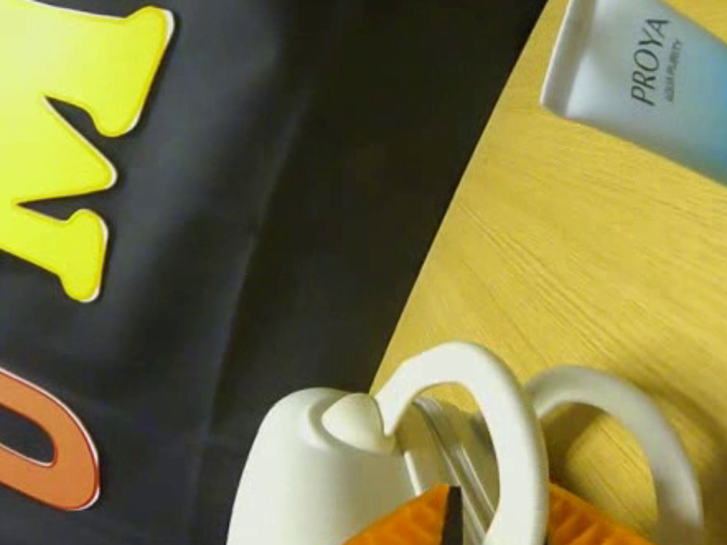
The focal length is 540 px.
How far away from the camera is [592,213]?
271 mm

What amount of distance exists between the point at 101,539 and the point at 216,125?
0.679 metres

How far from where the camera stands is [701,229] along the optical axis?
0.615 ft

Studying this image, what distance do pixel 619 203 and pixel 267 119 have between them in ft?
1.106

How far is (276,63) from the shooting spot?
1.477ft

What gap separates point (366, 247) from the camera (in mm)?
511

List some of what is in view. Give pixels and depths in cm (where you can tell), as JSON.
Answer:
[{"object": "small white hard-shell suitcase", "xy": [312, 483]}, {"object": "soft squeezable white-to-blue tube", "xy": [708, 104], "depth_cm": 9.2}]

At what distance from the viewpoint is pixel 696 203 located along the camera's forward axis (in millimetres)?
194

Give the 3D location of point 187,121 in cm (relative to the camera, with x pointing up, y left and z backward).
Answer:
(16.0, 17.7, -46.7)

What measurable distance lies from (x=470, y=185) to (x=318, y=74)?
0.610 ft

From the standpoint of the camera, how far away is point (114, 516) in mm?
617

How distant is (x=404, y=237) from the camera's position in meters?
0.511

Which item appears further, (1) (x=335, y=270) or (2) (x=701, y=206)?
(1) (x=335, y=270)

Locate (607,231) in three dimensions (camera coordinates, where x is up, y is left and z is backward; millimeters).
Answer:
(25, -127, -252)

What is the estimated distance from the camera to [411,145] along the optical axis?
1.578 ft

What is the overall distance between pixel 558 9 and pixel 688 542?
1.612 ft

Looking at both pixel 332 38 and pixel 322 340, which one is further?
pixel 322 340

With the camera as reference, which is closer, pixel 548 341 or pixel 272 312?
pixel 548 341
